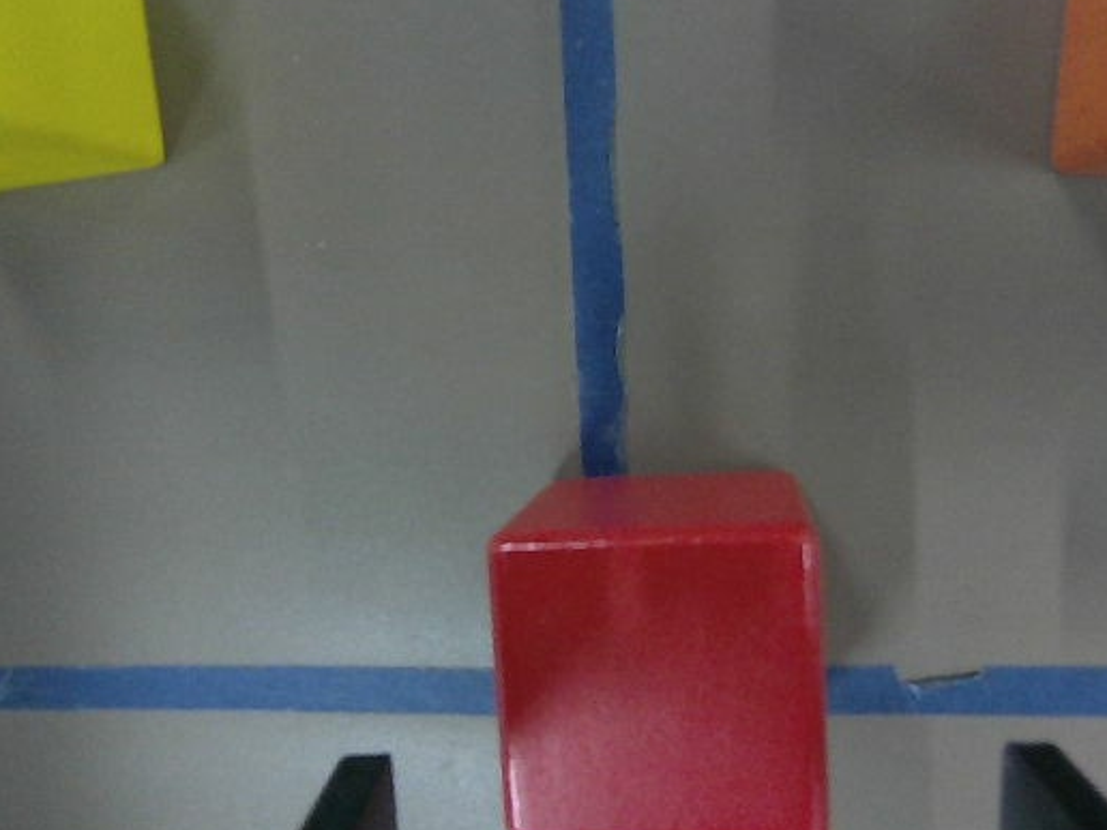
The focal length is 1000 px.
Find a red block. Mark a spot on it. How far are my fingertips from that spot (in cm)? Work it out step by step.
Where the fingertips would meet: pixel (691, 771), depth: about 16.0 cm
Red block: pixel (659, 635), depth: about 14.9 cm
Ahead = object depth - fingertip depth = 14.9 - 16.0 = -1.1 cm
Right of the fingertips: about -0.6 cm
Down from the fingertips: about -2.4 cm
Straight-line distance = sqrt(ahead^2 + right^2 + down^2) = sqrt((-1.1)^2 + (-0.6)^2 + (-2.4)^2) = 2.7 cm
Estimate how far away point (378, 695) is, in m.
0.208
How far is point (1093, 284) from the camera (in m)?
0.180
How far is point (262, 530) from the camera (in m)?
0.208
